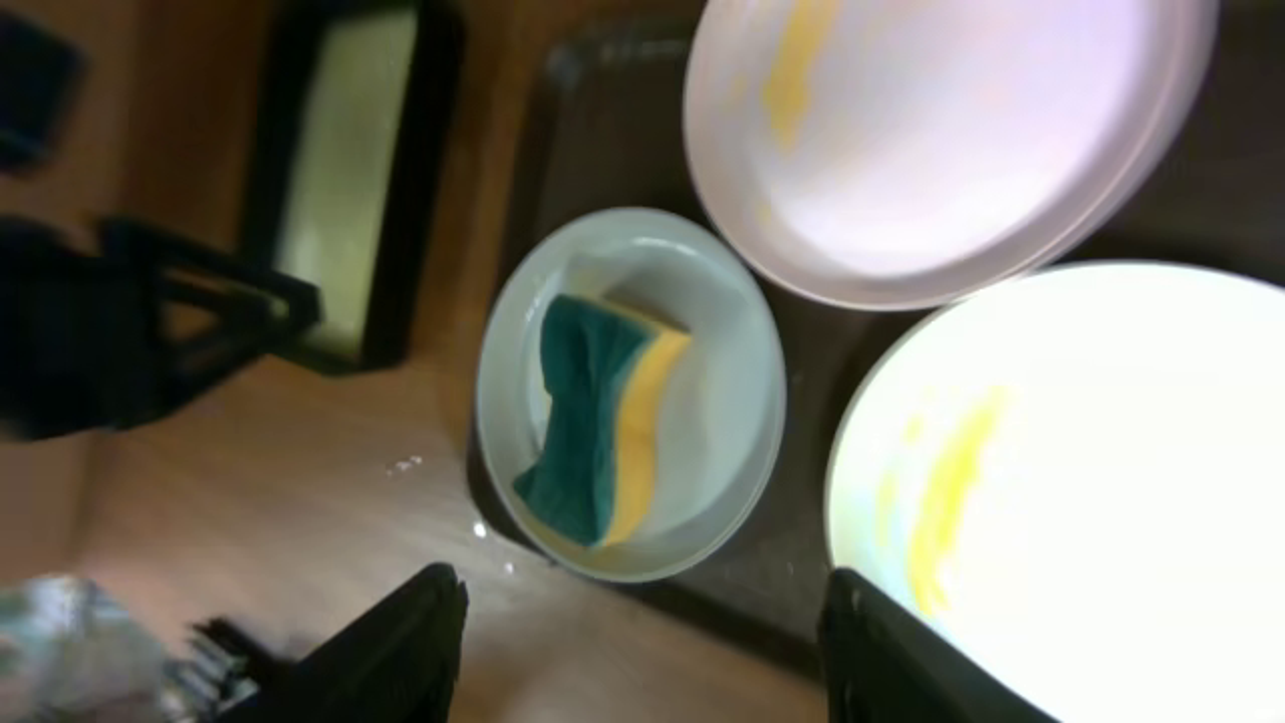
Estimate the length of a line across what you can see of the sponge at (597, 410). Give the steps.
True size ≈ 11.9 cm
Edge pixels: (568, 539), (621, 308)
Size in pixels = √((621 − 568)² + (539 − 308)²) = 237 px
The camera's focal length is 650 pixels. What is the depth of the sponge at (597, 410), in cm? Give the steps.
Depth = focal length × true size / size in pixels = 650 × 11.9 / 237 = 32.6 cm
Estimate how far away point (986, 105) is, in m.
0.266
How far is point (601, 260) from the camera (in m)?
0.376
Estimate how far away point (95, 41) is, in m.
0.728
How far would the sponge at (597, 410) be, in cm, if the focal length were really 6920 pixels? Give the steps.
Depth = focal length × true size / size in pixels = 6920 × 11.9 / 237 = 347.5 cm
